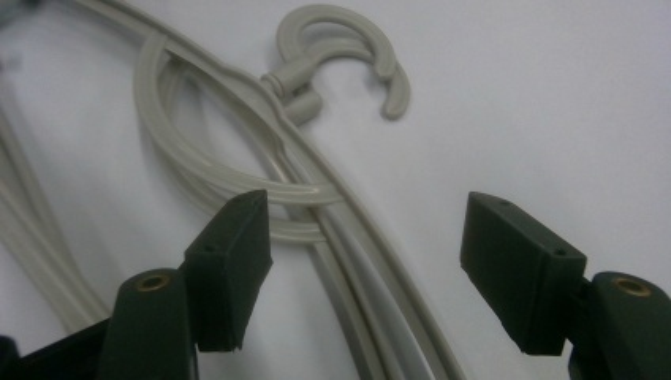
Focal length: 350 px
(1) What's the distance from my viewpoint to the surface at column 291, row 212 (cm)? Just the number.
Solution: 15.1
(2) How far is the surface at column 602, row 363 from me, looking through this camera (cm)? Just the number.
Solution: 6.0
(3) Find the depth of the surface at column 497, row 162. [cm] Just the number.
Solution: 17.7
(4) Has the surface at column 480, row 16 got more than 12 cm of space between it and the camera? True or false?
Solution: True.
